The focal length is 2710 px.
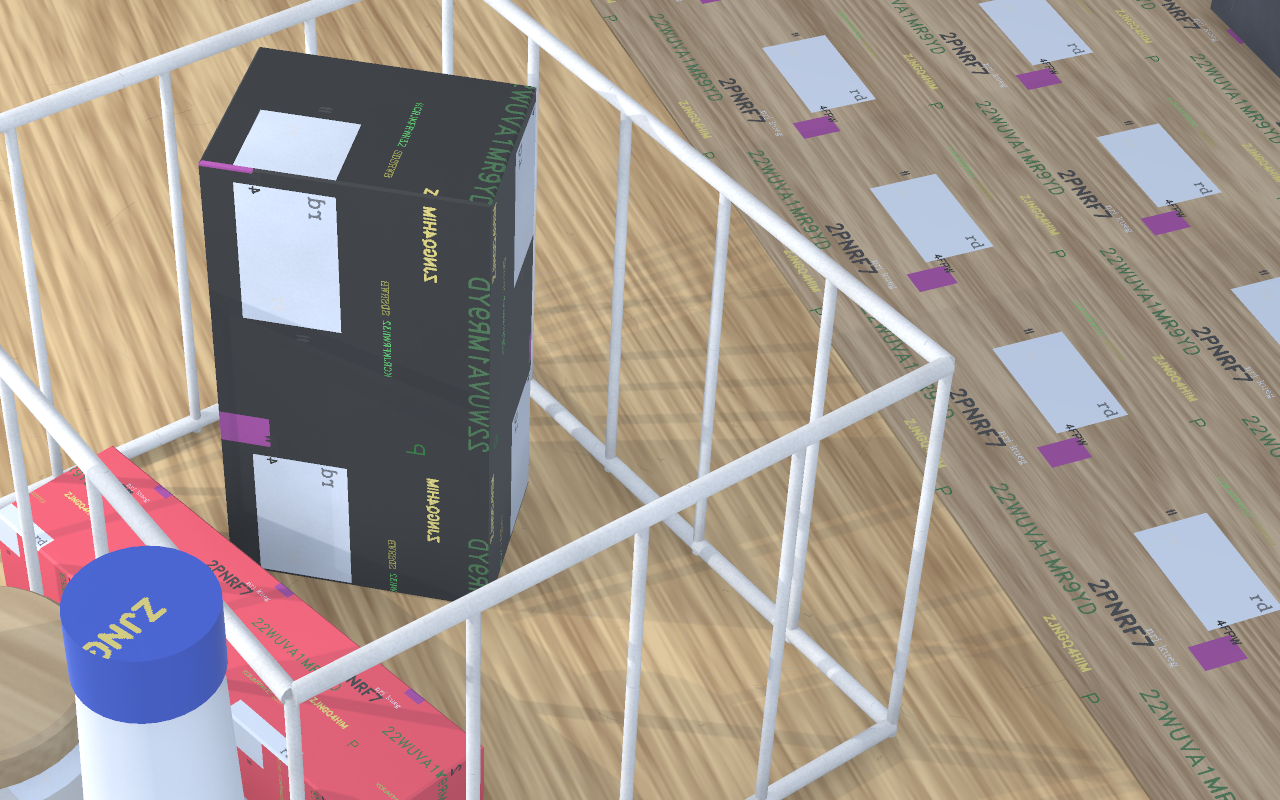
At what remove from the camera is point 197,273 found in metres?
1.050

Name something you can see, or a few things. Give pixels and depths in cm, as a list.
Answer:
- box [372, 319]: 84.6 cm

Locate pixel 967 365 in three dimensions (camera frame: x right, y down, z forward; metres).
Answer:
(0.251, -0.026, 2.079)

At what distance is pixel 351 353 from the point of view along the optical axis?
857 mm

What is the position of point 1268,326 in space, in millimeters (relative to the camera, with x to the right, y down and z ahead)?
(493, -58, 2129)

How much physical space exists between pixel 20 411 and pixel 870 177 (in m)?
1.345

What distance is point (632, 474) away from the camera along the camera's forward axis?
38.03 inches

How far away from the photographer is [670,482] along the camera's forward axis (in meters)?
0.973

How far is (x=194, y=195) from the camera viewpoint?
1086mm

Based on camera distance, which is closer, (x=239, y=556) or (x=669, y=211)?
(x=239, y=556)

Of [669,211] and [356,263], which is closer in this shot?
[356,263]

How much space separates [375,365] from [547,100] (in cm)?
31.1

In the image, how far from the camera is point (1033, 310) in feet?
6.993

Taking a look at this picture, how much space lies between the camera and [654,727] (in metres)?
0.887

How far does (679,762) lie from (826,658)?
64 millimetres

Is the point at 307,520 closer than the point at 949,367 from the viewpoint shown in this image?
No

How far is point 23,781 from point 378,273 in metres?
0.192

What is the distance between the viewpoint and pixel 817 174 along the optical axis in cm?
225.2
